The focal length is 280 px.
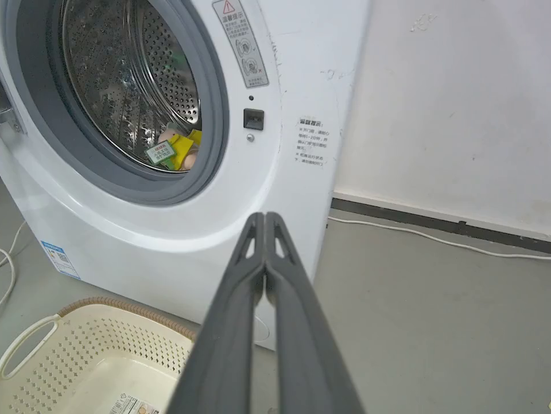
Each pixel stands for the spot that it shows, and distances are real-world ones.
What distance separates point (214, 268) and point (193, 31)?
0.327 m

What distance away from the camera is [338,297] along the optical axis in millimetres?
701

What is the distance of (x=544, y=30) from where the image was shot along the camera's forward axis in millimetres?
568

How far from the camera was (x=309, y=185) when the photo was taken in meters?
0.310

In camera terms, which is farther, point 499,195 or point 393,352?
point 499,195

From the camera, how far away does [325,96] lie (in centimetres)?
25.3

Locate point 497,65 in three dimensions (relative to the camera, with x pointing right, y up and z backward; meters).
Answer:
(0.487, 0.311, -0.625)

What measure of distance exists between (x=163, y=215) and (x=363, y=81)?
23.30 inches

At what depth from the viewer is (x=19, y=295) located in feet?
2.095

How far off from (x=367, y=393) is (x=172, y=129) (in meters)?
0.637

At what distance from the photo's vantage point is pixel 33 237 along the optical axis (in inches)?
30.86

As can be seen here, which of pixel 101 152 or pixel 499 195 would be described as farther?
pixel 499 195

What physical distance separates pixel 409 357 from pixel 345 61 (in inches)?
23.76

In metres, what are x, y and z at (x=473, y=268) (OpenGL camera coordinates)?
(0.534, -0.167, -0.783)

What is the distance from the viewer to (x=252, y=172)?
343 millimetres

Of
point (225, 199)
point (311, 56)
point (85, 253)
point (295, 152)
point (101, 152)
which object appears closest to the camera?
point (311, 56)

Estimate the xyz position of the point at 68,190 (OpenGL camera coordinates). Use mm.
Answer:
(-376, 30, -480)

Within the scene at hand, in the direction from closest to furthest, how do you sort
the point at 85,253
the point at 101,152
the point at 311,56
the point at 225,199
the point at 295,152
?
the point at 311,56 < the point at 295,152 < the point at 225,199 < the point at 101,152 < the point at 85,253

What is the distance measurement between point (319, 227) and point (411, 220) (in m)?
0.667

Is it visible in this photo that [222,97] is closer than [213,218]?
Yes

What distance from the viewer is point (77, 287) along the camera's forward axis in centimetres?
66.4

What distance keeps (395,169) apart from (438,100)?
208 millimetres

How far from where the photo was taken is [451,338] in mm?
630
